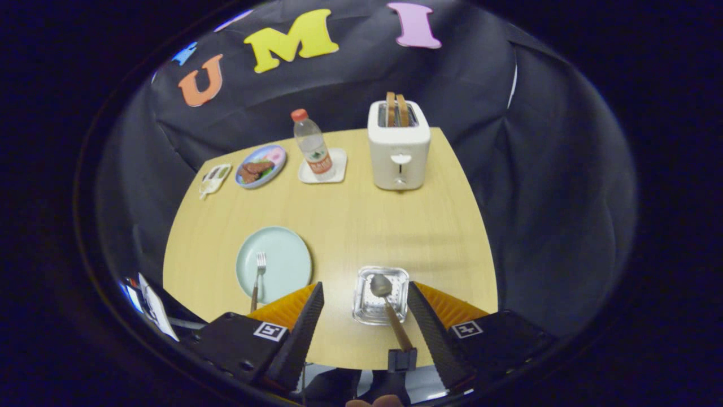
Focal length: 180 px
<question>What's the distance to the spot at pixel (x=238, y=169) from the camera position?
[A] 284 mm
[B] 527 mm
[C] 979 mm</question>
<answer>B</answer>
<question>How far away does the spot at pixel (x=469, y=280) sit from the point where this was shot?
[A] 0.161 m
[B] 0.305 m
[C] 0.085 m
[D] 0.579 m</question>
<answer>B</answer>
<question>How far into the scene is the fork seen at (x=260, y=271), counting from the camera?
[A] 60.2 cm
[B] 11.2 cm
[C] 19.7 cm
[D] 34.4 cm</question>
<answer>D</answer>
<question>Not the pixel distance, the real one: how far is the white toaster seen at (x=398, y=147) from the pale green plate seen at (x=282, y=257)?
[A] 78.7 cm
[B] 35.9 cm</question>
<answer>B</answer>
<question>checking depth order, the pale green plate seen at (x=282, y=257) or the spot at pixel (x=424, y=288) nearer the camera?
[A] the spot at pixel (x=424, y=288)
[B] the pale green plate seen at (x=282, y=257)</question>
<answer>A</answer>
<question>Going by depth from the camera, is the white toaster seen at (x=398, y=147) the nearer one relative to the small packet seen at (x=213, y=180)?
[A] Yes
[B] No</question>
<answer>A</answer>
